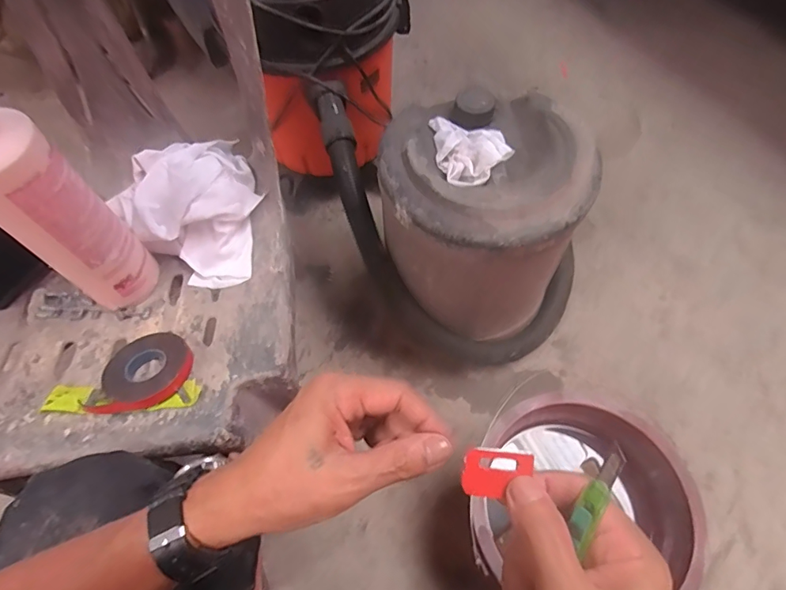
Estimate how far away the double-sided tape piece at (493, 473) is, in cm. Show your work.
Endpoints: (461, 473), (533, 473)
Real span ≈ 3.8 cm
Apparent span = 533 - 461 = 72 px
Focal length ≈ 460 px
Depth = focal length · real span / apparent span = 460 · 3.8 / 72 = 24.3 cm
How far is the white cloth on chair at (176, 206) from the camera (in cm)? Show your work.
Endpoints: (107, 201), (261, 200)
Real span ≈ 18.1 cm
Apparent span = √((261 - 107)² + (201 - 200)²) = 154 px
Depth = focal length · real span / apparent span = 460 · 18.1 / 154 = 54.1 cm
